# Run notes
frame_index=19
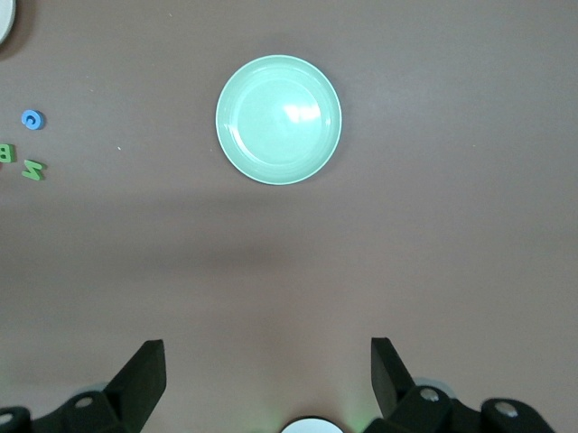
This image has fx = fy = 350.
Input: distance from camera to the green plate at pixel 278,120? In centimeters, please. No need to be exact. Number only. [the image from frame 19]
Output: 57
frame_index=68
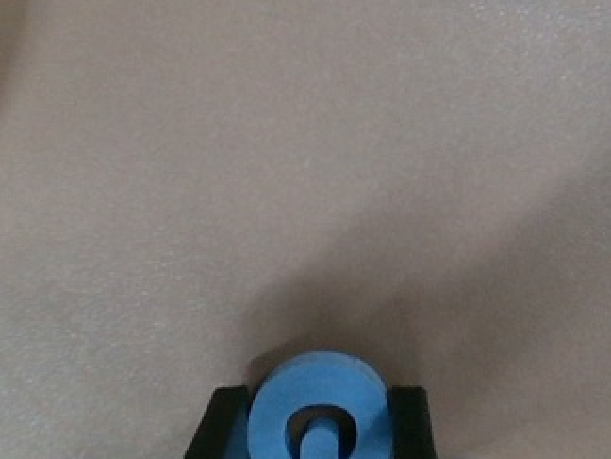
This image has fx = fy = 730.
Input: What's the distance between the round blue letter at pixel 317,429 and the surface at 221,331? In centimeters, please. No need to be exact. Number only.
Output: 3
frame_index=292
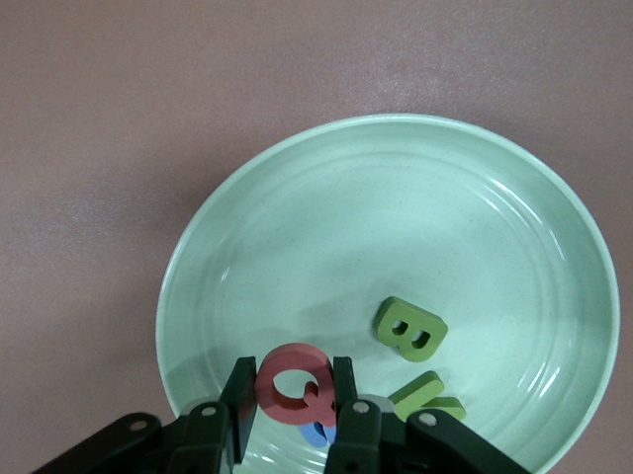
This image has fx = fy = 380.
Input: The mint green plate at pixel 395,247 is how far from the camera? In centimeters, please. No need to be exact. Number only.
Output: 18
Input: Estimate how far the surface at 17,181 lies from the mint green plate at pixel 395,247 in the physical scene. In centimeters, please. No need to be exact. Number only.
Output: 18
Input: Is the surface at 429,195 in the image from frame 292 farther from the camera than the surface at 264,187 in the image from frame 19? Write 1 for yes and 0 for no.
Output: 0
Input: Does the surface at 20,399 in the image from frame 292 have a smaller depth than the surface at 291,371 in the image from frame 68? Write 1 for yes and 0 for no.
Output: 0
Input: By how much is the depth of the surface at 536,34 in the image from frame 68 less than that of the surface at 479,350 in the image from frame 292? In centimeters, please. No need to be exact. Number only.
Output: 4
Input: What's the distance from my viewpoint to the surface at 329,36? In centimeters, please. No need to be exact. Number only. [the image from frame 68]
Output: 16
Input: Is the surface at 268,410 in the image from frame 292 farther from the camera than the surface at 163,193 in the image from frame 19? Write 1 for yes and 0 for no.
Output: 0
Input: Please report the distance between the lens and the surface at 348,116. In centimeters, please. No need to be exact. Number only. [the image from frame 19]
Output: 57
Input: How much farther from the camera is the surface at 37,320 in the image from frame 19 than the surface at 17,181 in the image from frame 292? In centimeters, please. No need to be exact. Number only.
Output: 49
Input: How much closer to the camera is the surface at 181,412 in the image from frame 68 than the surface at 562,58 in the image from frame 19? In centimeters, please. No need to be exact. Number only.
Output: 36
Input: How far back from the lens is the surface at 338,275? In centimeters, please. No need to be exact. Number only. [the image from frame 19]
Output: 62
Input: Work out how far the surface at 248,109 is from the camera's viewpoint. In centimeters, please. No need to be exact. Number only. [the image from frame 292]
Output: 17
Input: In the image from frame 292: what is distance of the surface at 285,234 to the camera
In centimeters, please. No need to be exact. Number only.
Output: 18
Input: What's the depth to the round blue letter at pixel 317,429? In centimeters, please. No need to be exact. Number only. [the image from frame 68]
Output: 15
